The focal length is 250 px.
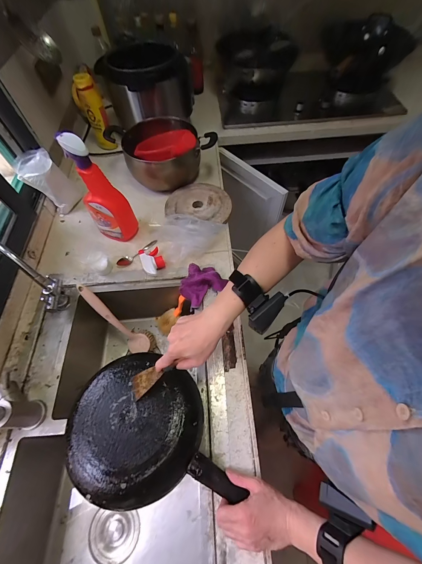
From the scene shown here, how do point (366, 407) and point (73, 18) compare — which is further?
point (73, 18)

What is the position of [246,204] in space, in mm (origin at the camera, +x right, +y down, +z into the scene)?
(178, -390, 1230)

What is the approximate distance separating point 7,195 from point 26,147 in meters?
0.253

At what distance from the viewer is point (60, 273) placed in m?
0.688

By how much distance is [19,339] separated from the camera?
595mm

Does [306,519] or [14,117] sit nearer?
[306,519]

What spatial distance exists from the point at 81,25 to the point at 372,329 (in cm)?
146.8

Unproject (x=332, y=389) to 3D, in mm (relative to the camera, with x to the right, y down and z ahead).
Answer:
(143, 126, 288)

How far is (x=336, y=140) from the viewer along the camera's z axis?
1.118 m

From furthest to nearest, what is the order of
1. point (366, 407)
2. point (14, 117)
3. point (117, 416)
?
point (14, 117) → point (117, 416) → point (366, 407)

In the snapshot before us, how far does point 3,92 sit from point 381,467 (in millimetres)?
1065

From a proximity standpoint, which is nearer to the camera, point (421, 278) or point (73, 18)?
point (421, 278)

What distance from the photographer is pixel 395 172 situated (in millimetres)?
202

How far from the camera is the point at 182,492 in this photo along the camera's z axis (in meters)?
0.580

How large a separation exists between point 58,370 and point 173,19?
148.8cm

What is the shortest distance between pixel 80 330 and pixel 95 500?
46.5 centimetres

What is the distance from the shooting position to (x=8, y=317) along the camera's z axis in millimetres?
580

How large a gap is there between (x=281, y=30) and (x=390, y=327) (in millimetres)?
1438

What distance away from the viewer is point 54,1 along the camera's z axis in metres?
0.925

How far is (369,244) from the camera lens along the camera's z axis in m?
0.231

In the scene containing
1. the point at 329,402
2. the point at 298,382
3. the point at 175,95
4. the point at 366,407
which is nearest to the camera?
the point at 366,407

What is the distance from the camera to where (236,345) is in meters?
0.565

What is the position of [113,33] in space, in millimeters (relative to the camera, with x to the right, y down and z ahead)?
(-447, -1137, 1123)
